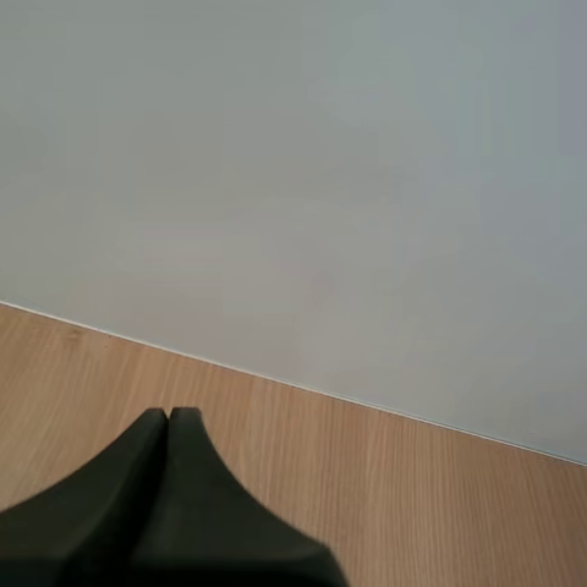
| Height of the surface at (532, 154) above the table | 8 in. |
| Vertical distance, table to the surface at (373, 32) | 9 in. |
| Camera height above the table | 11 in. |
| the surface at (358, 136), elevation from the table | 8 in. |
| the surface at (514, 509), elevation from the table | 0 in. |
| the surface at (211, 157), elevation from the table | 7 in. |
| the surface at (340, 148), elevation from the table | 7 in. |
